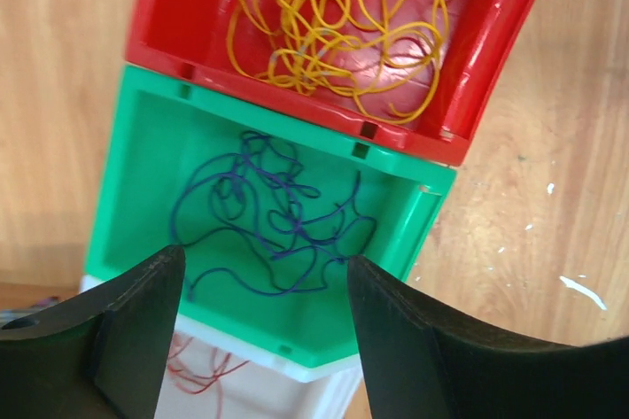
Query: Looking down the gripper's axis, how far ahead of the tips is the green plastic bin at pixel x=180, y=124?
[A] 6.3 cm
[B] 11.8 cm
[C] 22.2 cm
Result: [B] 11.8 cm
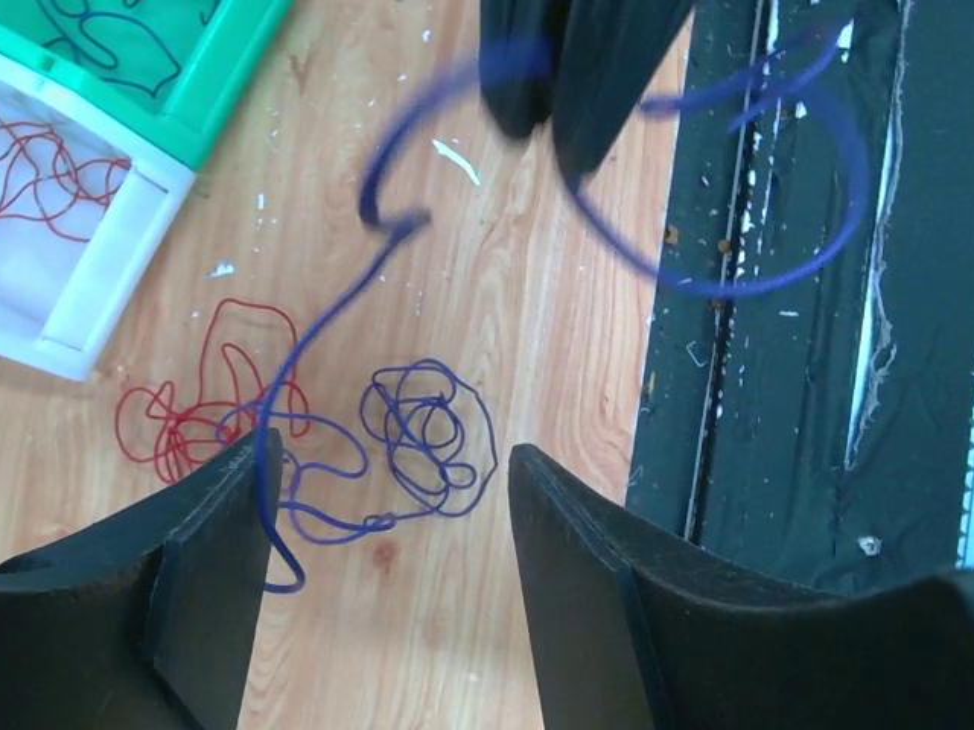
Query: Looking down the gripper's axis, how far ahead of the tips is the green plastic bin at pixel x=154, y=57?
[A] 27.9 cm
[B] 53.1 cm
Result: [A] 27.9 cm
